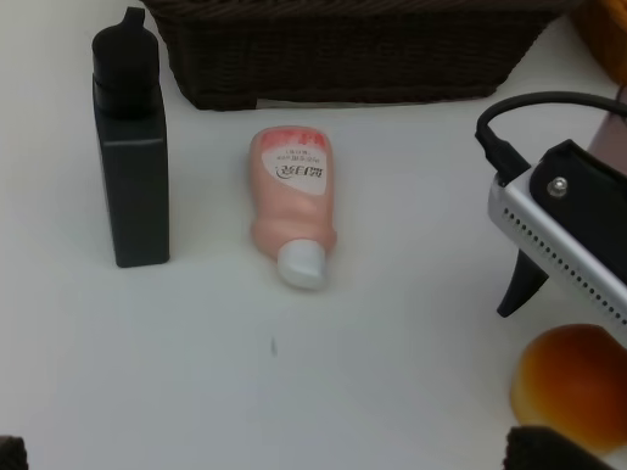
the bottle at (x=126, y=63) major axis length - 14.0 cm
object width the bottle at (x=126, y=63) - 3.3 cm
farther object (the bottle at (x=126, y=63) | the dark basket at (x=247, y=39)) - the dark basket
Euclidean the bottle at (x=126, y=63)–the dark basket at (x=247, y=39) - 14.2 cm
